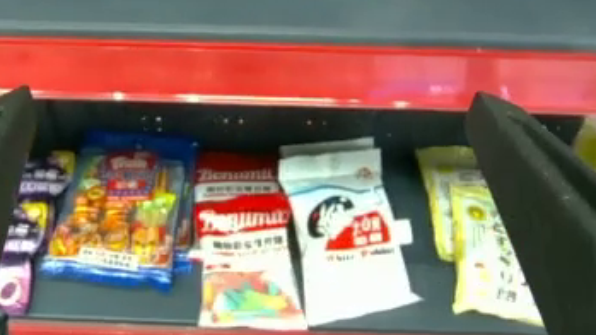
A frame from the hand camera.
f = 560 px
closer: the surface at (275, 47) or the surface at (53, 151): the surface at (275, 47)
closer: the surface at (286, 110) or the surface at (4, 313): the surface at (4, 313)
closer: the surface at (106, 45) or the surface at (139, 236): the surface at (106, 45)
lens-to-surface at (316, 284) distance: 0.706 metres
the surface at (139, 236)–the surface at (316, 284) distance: 0.229 metres
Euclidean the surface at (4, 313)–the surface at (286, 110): 0.463 metres
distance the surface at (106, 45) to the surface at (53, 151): 0.524 metres
